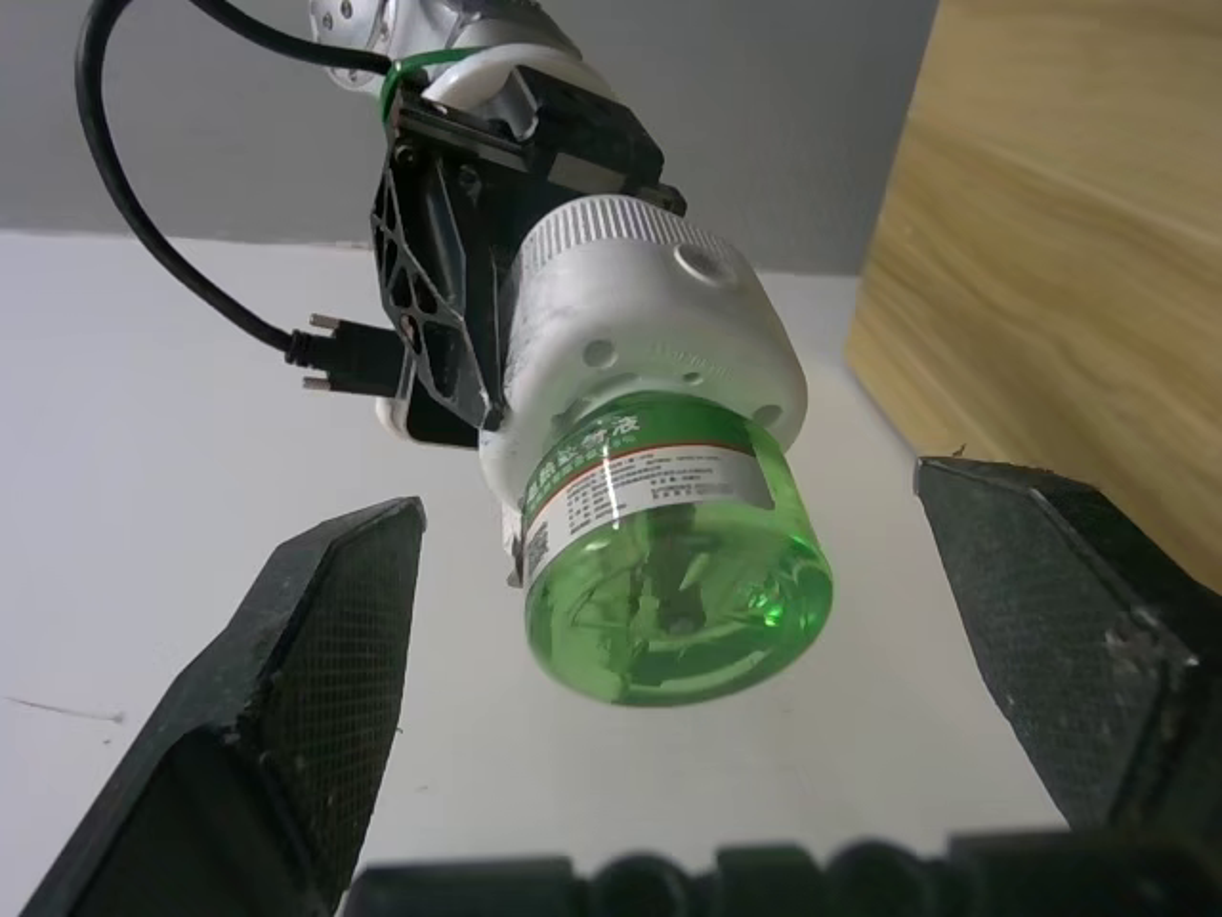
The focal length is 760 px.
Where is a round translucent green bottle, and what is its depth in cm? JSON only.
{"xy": [707, 545], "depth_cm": 11.2}
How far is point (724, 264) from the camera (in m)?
0.14
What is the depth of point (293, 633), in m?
0.07
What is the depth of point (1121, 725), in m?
0.07
